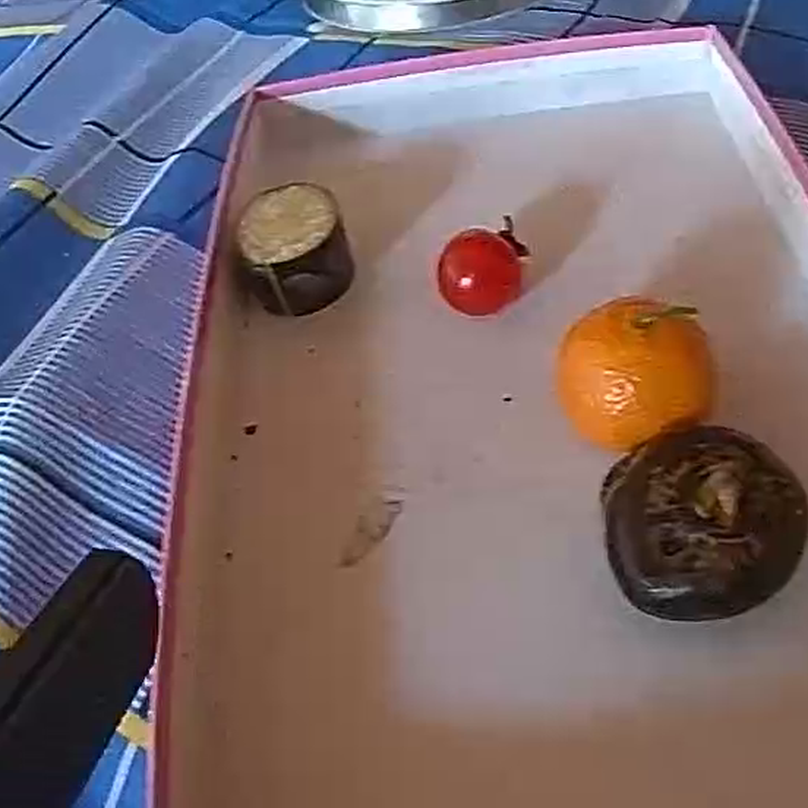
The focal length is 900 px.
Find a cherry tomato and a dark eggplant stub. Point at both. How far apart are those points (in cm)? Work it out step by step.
Cherry tomato: pixel (480, 271), depth ~ 26.9 cm
Dark eggplant stub: pixel (297, 246), depth ~ 27.3 cm
Offset across the image ~ 5.8 cm
Depth offset = 27.3 - 26.9 = 0.4 cm
Distance = sqrt(offset across the image**2 + depth offset**2) = sqrt(5.8**2 + 0.4**2) = 5.8 cm
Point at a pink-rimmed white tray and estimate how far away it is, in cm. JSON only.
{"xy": [480, 737], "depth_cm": 18.6}
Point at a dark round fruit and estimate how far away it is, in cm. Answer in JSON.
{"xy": [707, 518], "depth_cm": 19.5}
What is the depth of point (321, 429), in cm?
25.4
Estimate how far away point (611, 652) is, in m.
0.200
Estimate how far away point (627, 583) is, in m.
0.196
